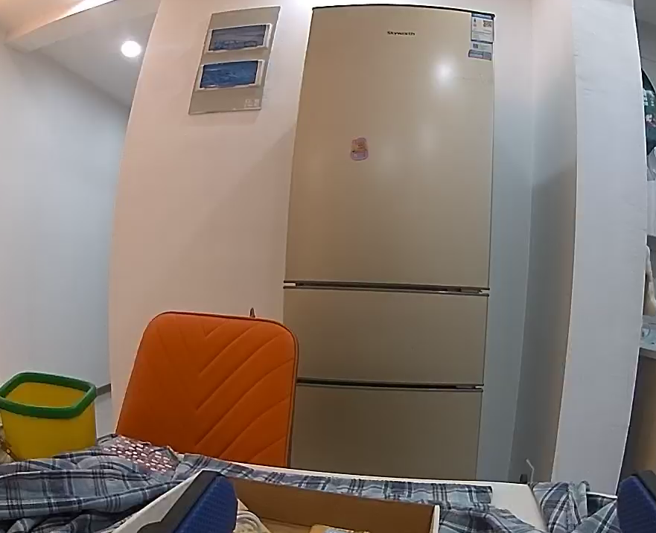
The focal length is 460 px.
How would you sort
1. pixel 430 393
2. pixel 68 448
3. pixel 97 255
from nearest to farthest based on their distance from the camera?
1. pixel 68 448
2. pixel 430 393
3. pixel 97 255

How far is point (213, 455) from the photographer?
2.144ft

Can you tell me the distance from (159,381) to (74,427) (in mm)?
259

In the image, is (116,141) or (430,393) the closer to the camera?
(430,393)

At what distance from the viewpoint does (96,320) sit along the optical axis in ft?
10.887

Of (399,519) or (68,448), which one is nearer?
(399,519)

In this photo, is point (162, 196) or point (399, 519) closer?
point (399, 519)

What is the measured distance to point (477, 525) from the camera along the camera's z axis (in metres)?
0.361

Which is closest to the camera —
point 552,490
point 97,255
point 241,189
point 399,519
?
point 399,519

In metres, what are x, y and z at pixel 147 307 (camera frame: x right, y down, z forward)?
(-0.752, 0.142, 1.782)

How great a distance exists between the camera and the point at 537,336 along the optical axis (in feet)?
4.543

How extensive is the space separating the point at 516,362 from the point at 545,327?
29.5 centimetres

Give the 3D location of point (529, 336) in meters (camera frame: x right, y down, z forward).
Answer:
(0.704, 0.237, 1.486)

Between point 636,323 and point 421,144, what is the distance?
2.595ft

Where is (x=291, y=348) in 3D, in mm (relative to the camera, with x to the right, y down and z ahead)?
(-53, 114, 647)

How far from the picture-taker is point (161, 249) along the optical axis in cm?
178.1

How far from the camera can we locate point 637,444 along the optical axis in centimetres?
115.1

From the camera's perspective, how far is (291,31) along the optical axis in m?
1.743

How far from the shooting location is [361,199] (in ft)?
3.769

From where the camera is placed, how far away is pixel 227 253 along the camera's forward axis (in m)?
1.732

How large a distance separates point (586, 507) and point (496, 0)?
193.6 centimetres

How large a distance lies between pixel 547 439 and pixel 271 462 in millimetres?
975

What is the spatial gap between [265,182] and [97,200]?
2.255m
